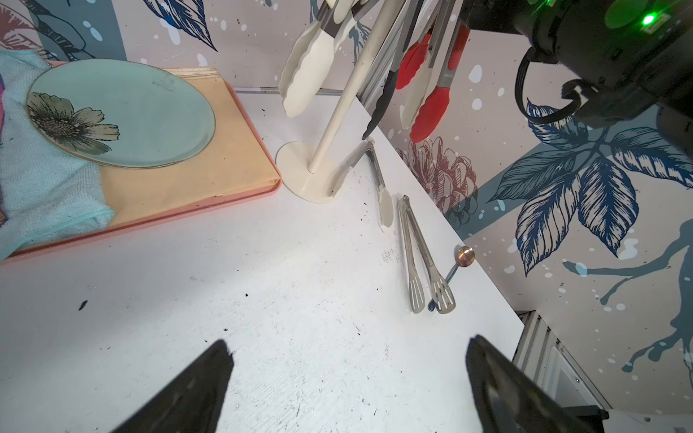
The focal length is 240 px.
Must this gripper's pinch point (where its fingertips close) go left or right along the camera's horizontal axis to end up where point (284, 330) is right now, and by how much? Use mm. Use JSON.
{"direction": "left", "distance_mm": 78}

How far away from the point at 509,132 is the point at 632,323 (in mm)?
431

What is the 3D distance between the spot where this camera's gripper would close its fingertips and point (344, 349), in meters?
0.28

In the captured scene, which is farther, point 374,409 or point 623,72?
point 374,409

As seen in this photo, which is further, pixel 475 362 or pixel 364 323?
pixel 364 323

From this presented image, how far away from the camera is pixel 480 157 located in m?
0.60

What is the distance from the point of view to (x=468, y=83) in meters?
0.58

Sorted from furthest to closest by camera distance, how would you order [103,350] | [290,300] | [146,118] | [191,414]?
[146,118] > [290,300] > [103,350] > [191,414]

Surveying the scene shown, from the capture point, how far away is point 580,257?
51.4cm

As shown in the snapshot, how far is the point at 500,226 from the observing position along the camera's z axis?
2.007 feet

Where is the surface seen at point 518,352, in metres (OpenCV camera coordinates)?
(0.359, 0.272, 0.503)

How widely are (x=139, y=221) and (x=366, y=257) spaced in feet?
1.08

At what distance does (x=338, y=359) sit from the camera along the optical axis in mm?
328

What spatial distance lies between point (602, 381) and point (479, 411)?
0.76 m

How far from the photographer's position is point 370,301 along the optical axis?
0.40 meters

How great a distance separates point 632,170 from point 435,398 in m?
0.51

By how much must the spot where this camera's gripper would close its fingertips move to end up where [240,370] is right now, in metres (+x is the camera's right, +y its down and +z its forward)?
(-0.116, 0.116, 0.177)

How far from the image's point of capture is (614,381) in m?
0.53

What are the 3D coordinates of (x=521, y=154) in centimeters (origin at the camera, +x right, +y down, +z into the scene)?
(39.2, -11.8, 54.2)

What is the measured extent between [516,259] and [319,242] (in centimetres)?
51.2

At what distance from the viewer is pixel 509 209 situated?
58.6 centimetres

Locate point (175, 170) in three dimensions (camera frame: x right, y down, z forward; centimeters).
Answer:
(-23.6, -5.4, 34.0)

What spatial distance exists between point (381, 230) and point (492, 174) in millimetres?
326

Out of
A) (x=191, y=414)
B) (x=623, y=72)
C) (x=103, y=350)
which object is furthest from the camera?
(x=103, y=350)

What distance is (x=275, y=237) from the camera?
1.226 feet

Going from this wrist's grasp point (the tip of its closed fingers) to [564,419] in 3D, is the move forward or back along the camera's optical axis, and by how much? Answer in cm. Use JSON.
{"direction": "back", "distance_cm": 3.6}

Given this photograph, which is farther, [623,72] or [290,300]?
[290,300]
